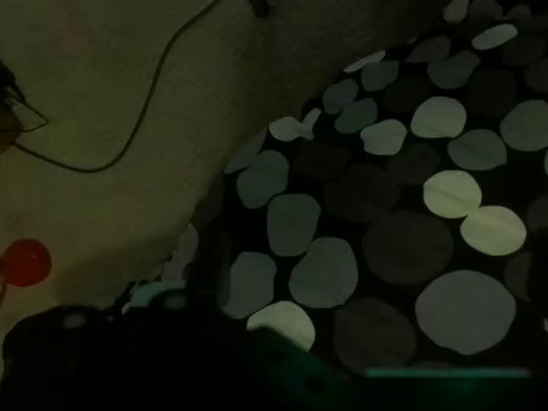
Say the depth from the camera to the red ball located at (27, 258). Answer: ~1.44 m
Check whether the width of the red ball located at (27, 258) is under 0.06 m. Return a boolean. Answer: False
